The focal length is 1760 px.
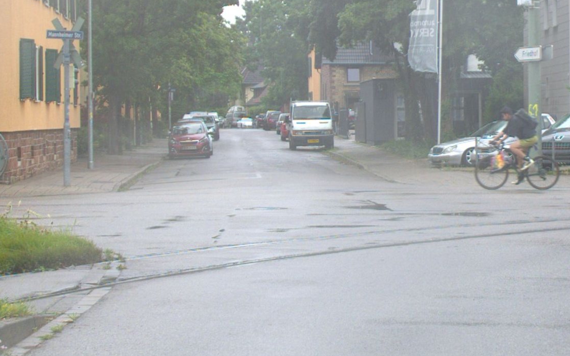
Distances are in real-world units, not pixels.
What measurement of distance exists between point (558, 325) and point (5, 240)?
698 centimetres

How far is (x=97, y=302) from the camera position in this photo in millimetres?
14331

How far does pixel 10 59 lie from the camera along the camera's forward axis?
4141 centimetres

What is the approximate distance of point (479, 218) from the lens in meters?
25.4

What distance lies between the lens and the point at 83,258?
18223mm

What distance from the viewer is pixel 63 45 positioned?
163 ft

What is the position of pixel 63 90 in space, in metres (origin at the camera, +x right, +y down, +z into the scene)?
(-6.21, -2.45, 49.42)

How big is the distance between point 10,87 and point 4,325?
29.9 meters

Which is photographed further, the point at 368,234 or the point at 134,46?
the point at 134,46

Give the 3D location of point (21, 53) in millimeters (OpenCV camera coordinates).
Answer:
(-6203, -2907, 41492)

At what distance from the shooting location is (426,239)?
21339 millimetres

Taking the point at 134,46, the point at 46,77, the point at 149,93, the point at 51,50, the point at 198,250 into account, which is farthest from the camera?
the point at 149,93

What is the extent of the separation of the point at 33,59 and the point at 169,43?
24069 mm

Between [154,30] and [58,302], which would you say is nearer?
[58,302]

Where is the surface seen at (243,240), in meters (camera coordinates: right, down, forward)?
(-0.50, 0.75, 21.36)

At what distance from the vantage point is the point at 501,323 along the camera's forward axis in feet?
44.7

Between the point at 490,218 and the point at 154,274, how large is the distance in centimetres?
930

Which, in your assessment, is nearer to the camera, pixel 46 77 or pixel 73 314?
pixel 73 314

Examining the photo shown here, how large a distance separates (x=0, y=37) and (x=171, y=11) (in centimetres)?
2741

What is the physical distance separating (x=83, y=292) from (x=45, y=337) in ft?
10.6

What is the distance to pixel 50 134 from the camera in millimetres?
46917

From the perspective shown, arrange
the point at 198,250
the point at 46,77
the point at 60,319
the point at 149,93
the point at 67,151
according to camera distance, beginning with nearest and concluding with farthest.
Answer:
the point at 60,319 < the point at 198,250 < the point at 46,77 < the point at 67,151 < the point at 149,93

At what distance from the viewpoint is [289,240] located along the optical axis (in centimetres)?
2150
